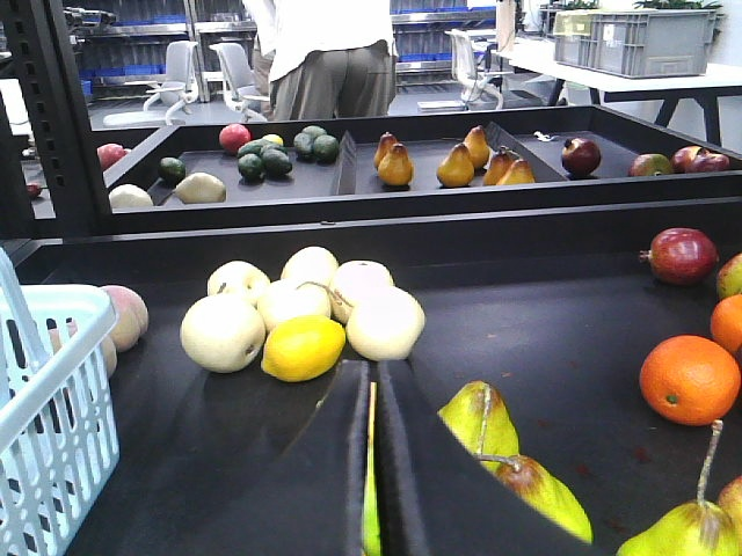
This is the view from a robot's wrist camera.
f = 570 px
Q1. Compared with the lemon, which side edge of the frame is the yellow-green pear farther from, left or right?
(A) right (B) left
A1. B

Q2. After rotating the image 180 degrees, is the yellow-green pear on the left or right of the lemon?
(A) right (B) left
A2. B

Q3. If the image were displayed upside down on a monitor, which of the green apple or the yellow-green pear would a viewer see further up the screen?
(A) the green apple (B) the yellow-green pear
A3. B

Q4. If this photo were rotated 180 degrees, which would then sit nearer the bottom edge, the yellow-green pear or the green apple?
(A) the yellow-green pear (B) the green apple
A4. B

